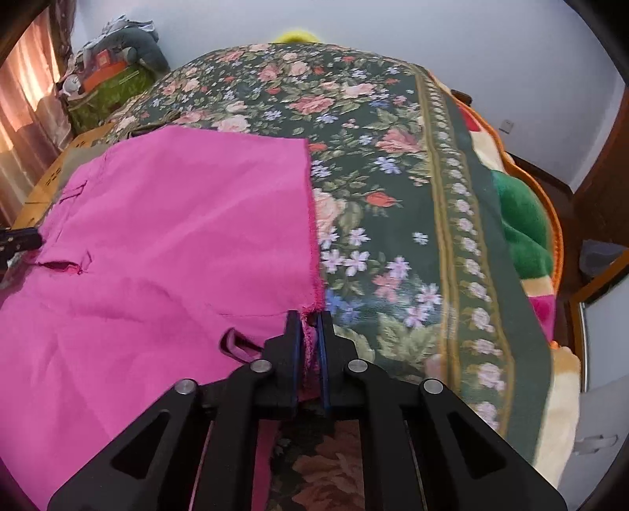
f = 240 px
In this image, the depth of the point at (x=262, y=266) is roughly 14 cm.
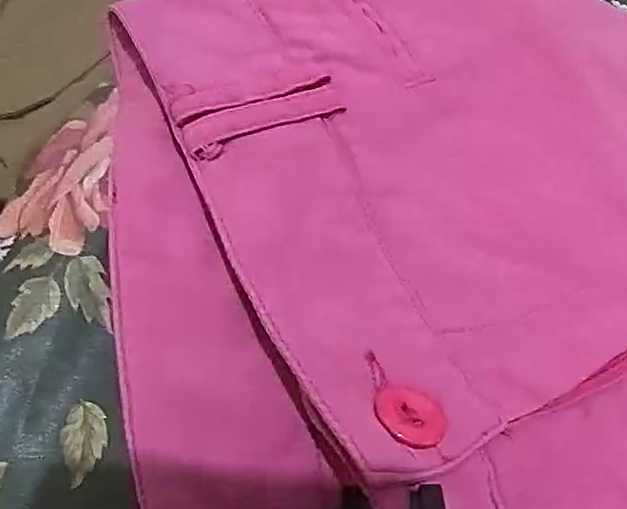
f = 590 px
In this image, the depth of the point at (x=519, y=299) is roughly 15 cm.
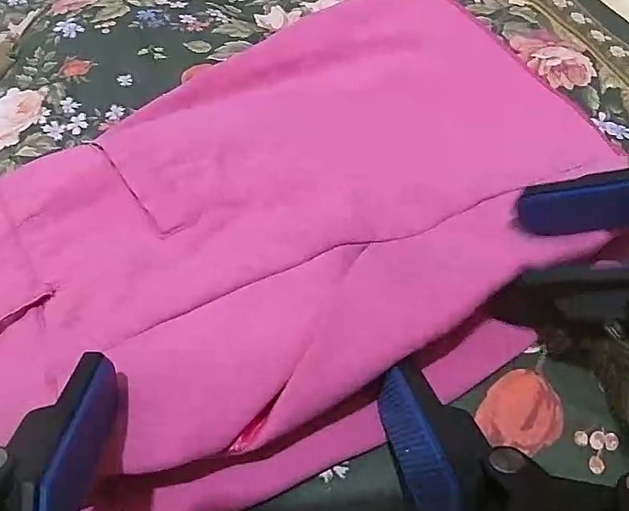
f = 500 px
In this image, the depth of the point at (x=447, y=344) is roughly 14 cm.
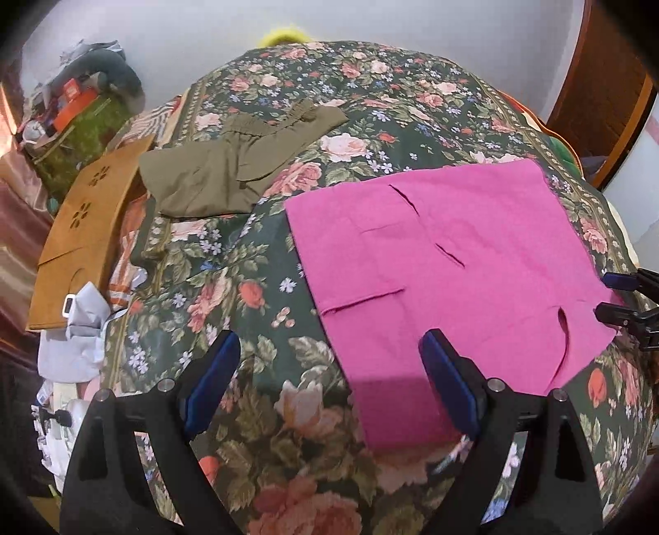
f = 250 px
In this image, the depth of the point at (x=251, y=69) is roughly 46 cm.
